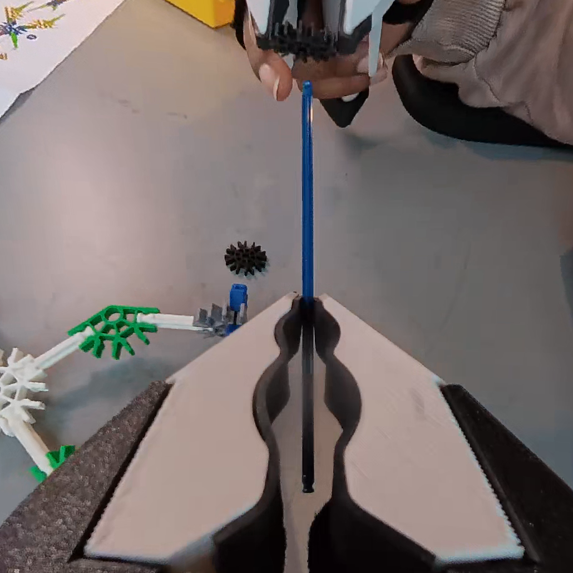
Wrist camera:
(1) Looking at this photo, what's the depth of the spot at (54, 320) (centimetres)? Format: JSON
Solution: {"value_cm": 22.0}
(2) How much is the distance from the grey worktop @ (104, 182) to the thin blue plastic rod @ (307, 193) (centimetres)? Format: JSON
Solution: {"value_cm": 17.0}
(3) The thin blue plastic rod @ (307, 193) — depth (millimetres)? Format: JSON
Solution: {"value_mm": 161}
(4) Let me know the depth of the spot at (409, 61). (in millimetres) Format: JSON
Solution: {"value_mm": 393}
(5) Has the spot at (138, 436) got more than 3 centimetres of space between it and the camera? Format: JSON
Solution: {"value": true}
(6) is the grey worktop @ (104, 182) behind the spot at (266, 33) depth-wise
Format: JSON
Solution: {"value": true}
